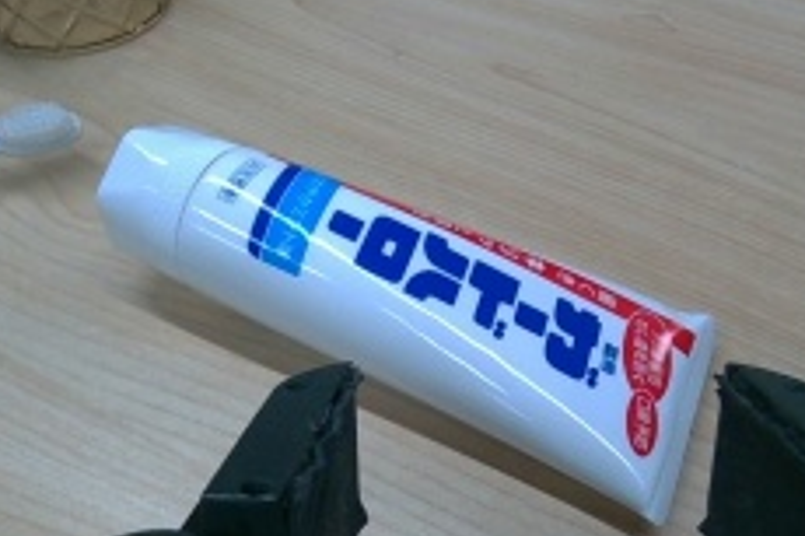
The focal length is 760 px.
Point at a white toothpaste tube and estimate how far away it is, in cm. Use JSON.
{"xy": [505, 338], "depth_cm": 17.2}
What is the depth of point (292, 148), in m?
0.247
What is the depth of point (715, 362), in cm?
19.8
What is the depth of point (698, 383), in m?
0.184
